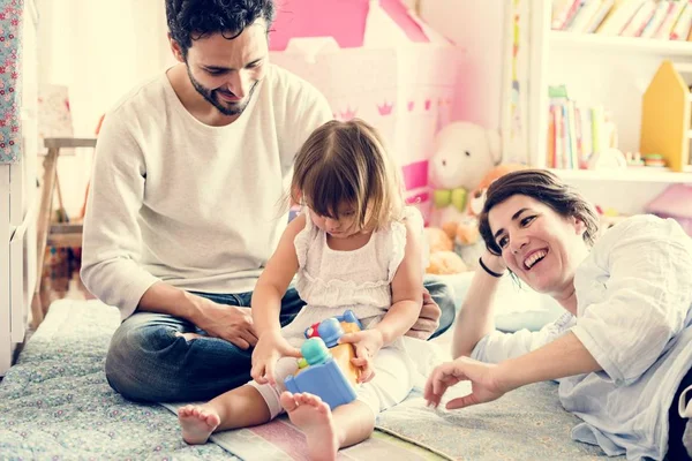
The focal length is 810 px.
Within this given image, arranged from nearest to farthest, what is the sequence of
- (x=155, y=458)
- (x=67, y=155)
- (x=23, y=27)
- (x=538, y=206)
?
(x=155, y=458)
(x=538, y=206)
(x=23, y=27)
(x=67, y=155)

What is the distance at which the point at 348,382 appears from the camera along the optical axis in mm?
1169

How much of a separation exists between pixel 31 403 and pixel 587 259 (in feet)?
3.19

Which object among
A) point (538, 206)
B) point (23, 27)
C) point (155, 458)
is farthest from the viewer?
point (23, 27)

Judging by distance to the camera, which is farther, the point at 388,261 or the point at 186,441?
the point at 388,261

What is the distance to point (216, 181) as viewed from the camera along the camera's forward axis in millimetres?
1627

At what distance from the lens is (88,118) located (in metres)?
3.11

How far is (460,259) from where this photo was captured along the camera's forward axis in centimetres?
266

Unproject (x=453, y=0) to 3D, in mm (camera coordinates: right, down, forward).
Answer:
(422, -900, 3188)

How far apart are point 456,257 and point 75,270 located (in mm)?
1604

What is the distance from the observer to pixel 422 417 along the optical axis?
4.38ft

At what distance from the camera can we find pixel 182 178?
1.60 meters

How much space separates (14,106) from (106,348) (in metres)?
0.58

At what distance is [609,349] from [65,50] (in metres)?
2.57

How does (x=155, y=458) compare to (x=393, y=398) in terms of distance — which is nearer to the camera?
(x=155, y=458)

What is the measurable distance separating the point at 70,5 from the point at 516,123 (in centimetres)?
170

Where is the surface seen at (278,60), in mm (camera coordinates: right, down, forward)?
(-227, -573, 2742)

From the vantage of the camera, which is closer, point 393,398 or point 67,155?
point 393,398

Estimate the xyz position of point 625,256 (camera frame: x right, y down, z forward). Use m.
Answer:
(0.42, 0.04, 1.21)

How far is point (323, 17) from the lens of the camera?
2.83 meters

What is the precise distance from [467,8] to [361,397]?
7.23 feet

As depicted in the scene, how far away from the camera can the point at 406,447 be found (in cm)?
119

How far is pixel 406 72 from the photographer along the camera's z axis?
9.18 feet
